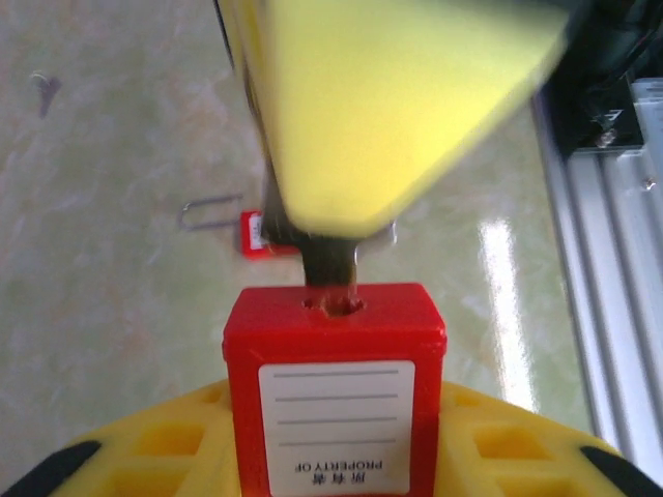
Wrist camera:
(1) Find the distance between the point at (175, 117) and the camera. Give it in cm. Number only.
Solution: 38
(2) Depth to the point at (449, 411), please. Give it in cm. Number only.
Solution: 7
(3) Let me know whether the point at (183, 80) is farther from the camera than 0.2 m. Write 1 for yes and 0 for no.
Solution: 1
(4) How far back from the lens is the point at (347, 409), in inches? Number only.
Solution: 3
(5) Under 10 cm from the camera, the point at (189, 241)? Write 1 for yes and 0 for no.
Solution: 0
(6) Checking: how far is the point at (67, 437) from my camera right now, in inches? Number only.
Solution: 12
